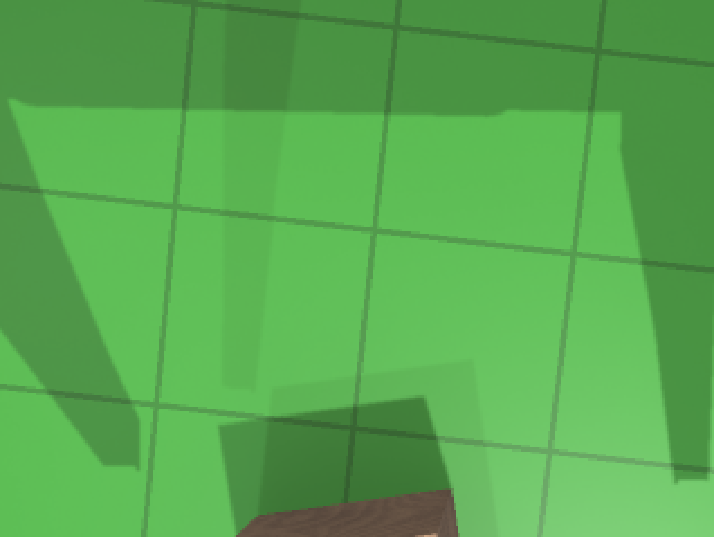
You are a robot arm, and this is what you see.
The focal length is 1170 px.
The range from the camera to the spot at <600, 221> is 20 cm.
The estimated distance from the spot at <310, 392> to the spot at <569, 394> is 5 cm.
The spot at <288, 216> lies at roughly 21 cm from the camera.
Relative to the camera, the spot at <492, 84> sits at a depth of 21 cm.
